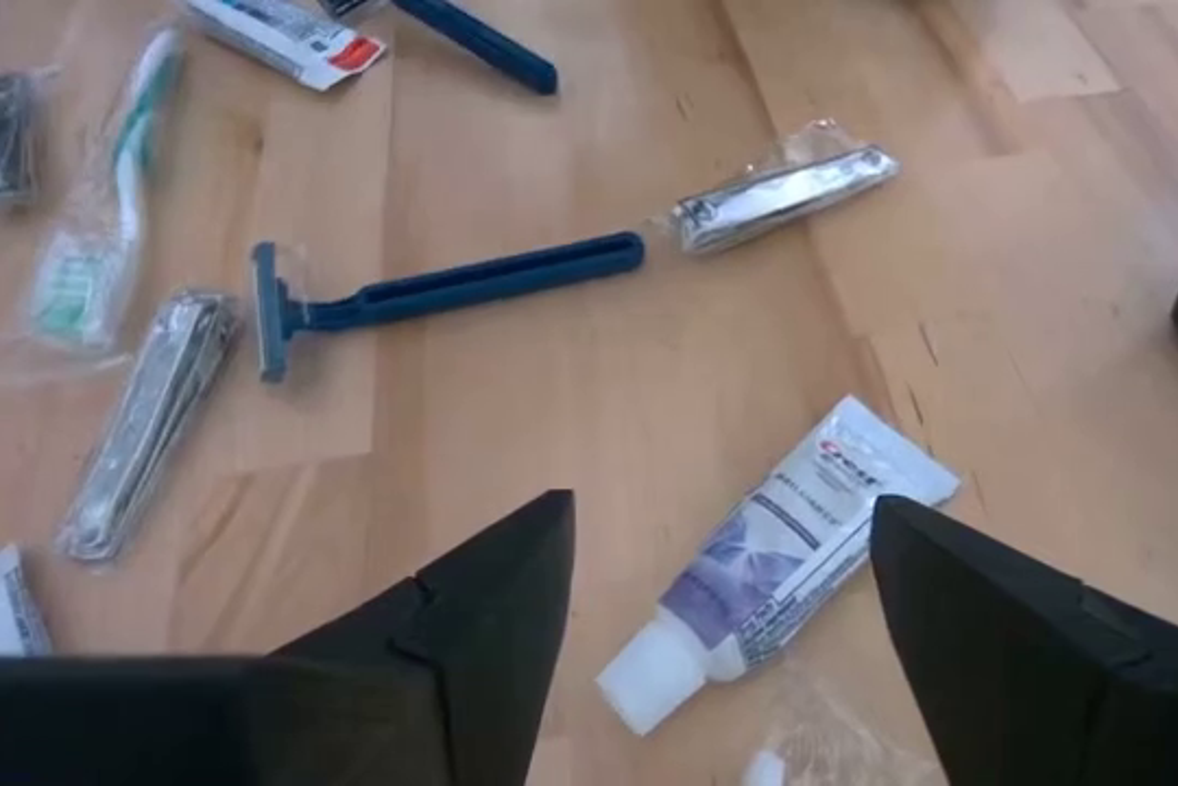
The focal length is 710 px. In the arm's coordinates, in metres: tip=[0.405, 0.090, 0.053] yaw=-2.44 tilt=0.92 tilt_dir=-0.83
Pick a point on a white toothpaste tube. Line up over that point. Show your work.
White toothpaste tube: pixel (775, 555)
Going straight down, the gripper lands at: (729, 601)
Error right in the picture ≈ 0.010 m
Error up in the picture ≈ 0.011 m
Picture right, in the arm's axes = (cos(yaw), sin(yaw)) = (cos(-2.44), sin(-2.44)) = (-0.764, -0.645)
Picture up, in the arm's axes = (-sin(yaw), cos(yaw)) = (0.645, -0.764)
Move = error right × picture right + error up × picture up = 0.010 × (-0.764, -0.645) + 0.011 × (0.645, -0.764) = (-0.001, -0.015) m
New position = tip + move = (0.405, 0.090) + (-0.001, -0.015) = (0.404, 0.075) m
Length of the move = √((-0.001)² + (-0.015)²) = 0.015 m
Already lined up (within 0.02 m)? 0.015 < 0.02, so yes
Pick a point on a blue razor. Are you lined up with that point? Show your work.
Blue razor: pixel (435, 284)
Going straight down, the gripper lands at: (729, 601)
Error right in the picture ≈ -0.083 m
Error up in the picture ≈ 0.098 m
Picture right, in the arm's axes = (cos(yaw), sin(yaw)) = (cos(-2.44), sin(-2.44)) = (-0.764, -0.645)
Picture up, in the arm's axes = (-sin(yaw), cos(yaw)) = (0.645, -0.764)
Move = error right × picture right + error up × picture up = -0.083 × (-0.764, -0.645) + 0.098 × (0.645, -0.764) = (0.127, -0.021) m
New position = tip + move = (0.405, 0.090) + (0.127, -0.021) = (0.532, 0.069) m
Length of the move = √(0.127² + (-0.021)²) = 0.129 m
Lined up (within 0.02 m)? 0.129 ≥ 0.02, so no
